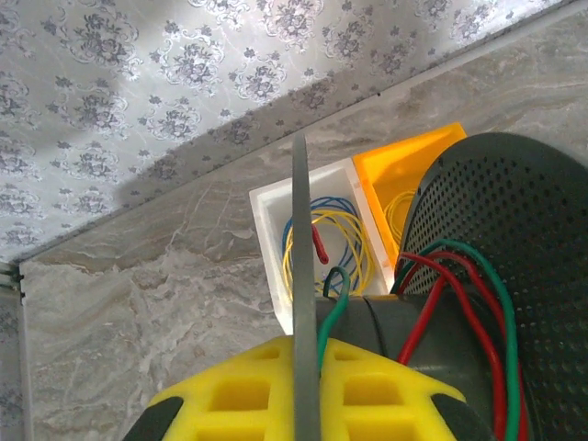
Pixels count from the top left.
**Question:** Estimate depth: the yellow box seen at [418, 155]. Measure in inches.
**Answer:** 16.2 in.

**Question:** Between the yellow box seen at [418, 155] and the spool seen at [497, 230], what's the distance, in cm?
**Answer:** 31.4 cm.

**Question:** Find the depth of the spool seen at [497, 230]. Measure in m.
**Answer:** 0.116 m.

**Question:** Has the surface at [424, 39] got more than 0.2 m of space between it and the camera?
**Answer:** Yes.

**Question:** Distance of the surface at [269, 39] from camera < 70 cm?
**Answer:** Yes.

